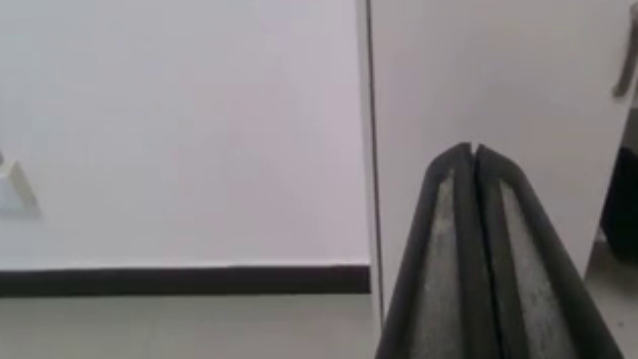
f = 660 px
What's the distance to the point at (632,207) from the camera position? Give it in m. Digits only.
0.873
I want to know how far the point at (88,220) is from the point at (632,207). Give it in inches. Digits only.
35.6
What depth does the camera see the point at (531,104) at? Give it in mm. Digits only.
638
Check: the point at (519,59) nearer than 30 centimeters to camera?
no
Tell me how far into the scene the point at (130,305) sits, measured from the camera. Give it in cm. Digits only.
132.0
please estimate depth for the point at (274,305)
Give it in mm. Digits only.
1283
